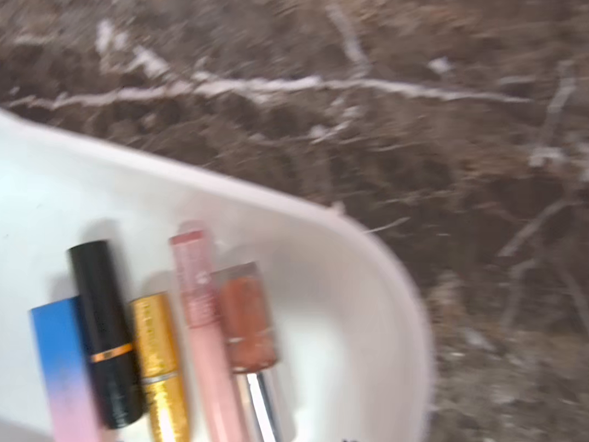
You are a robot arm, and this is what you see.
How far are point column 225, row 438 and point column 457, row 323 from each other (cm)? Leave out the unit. 12.4
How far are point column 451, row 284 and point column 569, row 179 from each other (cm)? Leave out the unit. 7.9
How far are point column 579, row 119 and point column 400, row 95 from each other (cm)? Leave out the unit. 9.1
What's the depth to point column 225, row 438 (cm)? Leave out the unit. 16.1
